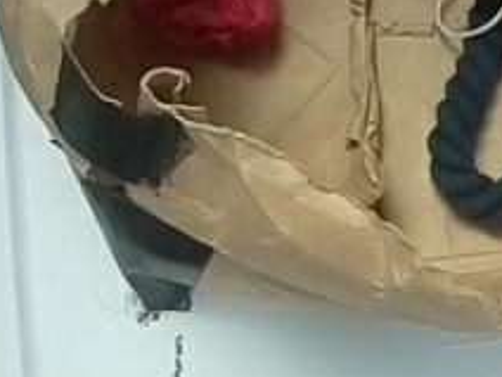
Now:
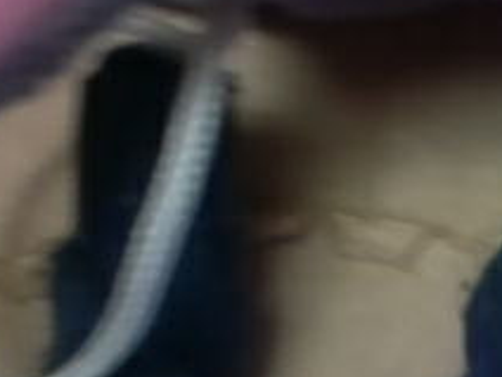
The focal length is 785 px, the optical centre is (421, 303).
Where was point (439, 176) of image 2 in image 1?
out of view
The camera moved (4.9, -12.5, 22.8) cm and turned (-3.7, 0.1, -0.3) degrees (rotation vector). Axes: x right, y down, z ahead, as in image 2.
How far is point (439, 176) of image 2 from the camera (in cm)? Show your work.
Same point in image 1: out of view, so can't triangulate
Depth by eye ≈ 7.1 cm
